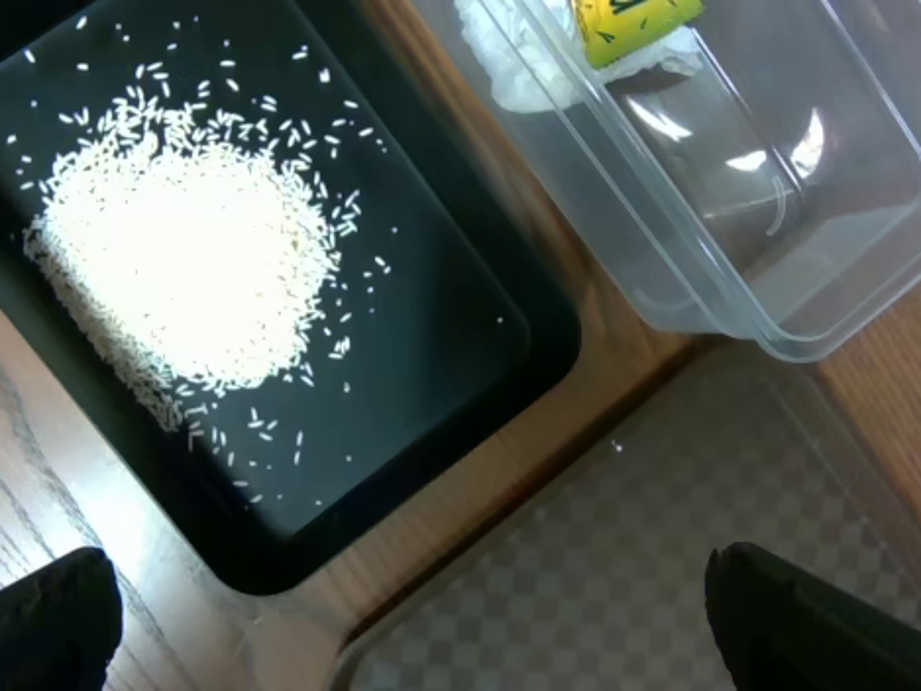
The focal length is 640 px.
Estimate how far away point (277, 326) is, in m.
0.295
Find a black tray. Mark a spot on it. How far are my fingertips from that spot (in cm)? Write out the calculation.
Where the fingertips would meet: at (404, 580), depth: about 9.5 cm
Black tray: at (468, 336), depth: about 30.8 cm
Ahead = object depth - fingertip depth = 30.8 - 9.5 = 21.3 cm
Right of the fingertips: about 2.8 cm
Down from the fingertips: about -4.2 cm
Total distance = sqrt(ahead^2 + right^2 + down^2) = sqrt(21.3^2 + 2.8^2 + (-4.2)^2) = 21.9 cm
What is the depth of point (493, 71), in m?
0.288
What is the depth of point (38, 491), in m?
0.283
